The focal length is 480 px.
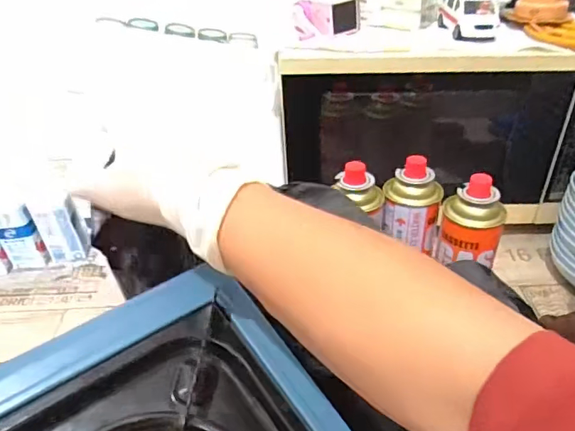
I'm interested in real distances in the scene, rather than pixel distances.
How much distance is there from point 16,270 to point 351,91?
548 mm

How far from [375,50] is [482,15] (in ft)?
0.455

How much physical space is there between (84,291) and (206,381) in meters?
0.429

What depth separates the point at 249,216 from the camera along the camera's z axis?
267 mm

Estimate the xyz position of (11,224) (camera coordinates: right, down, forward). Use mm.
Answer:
(-369, 17, 687)

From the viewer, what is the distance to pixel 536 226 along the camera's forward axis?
0.704 m

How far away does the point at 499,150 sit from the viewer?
715mm

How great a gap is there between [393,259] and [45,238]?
61.7 centimetres

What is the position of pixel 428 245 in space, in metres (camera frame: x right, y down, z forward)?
(0.167, 0.036, 0.554)

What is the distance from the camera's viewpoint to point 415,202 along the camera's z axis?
1.749 feet

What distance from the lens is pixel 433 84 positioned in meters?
0.735

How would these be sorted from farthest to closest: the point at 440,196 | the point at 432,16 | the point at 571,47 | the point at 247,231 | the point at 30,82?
1. the point at 30,82
2. the point at 432,16
3. the point at 571,47
4. the point at 440,196
5. the point at 247,231

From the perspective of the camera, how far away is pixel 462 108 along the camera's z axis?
72.9 centimetres

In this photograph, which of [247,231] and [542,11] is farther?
[542,11]

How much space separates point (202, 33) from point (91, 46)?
0.167 m

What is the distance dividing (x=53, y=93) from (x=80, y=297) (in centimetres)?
31.3

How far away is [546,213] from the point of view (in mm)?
686

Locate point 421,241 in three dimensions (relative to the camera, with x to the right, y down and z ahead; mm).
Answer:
(154, 32, 543)

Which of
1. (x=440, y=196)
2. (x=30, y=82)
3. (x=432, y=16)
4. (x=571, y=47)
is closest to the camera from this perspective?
(x=440, y=196)

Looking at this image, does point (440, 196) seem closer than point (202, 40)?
Yes

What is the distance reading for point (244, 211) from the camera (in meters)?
0.269

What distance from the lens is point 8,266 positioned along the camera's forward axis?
0.715m

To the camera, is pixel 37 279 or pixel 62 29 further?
pixel 62 29
